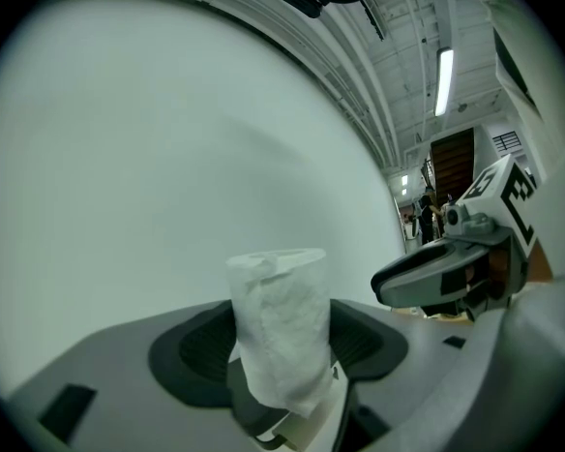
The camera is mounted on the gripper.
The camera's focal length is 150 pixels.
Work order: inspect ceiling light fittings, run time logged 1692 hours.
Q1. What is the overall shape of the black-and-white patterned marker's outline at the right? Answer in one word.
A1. Square

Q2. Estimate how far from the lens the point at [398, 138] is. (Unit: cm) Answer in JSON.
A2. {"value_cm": 207.0}

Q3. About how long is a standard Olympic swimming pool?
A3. A standard Olympic swimming pool is 50 metres long.

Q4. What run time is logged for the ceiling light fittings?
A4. 1692 hours

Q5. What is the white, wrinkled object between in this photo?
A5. It is between the two dark fingers of the gripper.

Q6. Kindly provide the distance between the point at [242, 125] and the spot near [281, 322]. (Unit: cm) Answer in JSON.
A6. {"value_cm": 32.3}

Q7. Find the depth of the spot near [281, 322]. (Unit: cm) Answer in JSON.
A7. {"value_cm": 6.1}

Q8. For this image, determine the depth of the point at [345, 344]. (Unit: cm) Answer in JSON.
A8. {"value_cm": 5.9}

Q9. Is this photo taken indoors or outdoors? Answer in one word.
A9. Indoors

